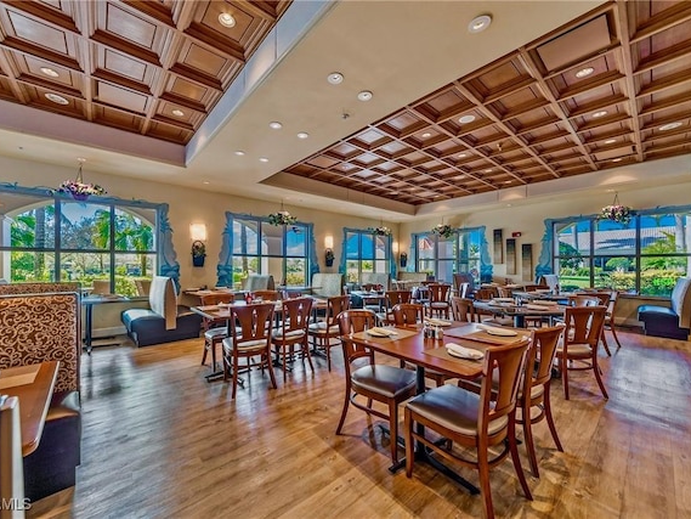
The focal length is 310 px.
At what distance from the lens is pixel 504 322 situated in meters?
5.18

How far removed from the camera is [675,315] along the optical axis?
5681 mm

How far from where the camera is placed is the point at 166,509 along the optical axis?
175cm

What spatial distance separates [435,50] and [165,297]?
517cm

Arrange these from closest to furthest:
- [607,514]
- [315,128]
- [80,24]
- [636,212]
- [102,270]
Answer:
1. [607,514]
2. [80,24]
3. [315,128]
4. [102,270]
5. [636,212]

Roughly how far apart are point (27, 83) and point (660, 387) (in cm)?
783

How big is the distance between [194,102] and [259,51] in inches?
60.7

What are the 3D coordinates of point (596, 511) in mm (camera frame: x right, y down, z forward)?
(1421, 1426, 1810)

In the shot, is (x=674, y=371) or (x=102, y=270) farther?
(x=102, y=270)

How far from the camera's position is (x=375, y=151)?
552 cm

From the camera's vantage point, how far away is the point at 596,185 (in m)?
6.70

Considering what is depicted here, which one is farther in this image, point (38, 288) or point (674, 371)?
point (674, 371)

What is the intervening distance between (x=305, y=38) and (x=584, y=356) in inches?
155

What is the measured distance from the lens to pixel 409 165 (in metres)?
6.37

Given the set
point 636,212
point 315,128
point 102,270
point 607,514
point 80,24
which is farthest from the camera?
point 636,212

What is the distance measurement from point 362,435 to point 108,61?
4348mm

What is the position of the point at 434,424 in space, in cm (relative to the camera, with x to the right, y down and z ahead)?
(52, 98, 187)

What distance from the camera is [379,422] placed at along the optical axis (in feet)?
8.92

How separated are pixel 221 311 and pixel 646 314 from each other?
7510 millimetres

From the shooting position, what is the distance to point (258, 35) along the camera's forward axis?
2809mm

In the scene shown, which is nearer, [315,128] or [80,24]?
[80,24]

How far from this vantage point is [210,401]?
3.08 m

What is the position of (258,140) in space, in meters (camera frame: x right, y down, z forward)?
(-1.19, -1.60, 4.16)
